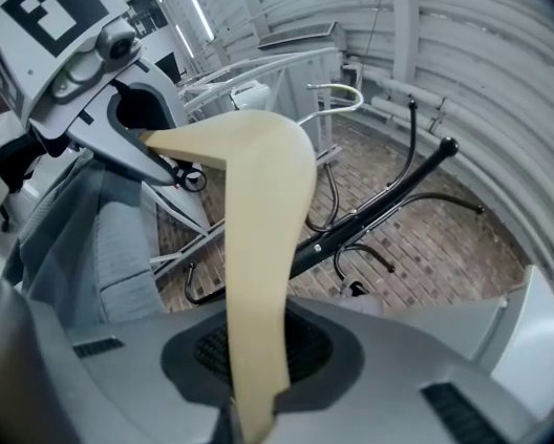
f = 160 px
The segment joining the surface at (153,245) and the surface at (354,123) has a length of one hundred eighty-five centimetres.
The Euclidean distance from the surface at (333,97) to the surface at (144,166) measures one hundred sixty-five centimetres.
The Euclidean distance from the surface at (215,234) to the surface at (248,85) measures eighty-four centimetres.
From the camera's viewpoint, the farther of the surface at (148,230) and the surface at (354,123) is the surface at (354,123).
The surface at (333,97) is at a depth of one hundred seventeen centimetres.
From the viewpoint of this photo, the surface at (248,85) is sixty-seven centimetres away.
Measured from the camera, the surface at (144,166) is ten centimetres away.
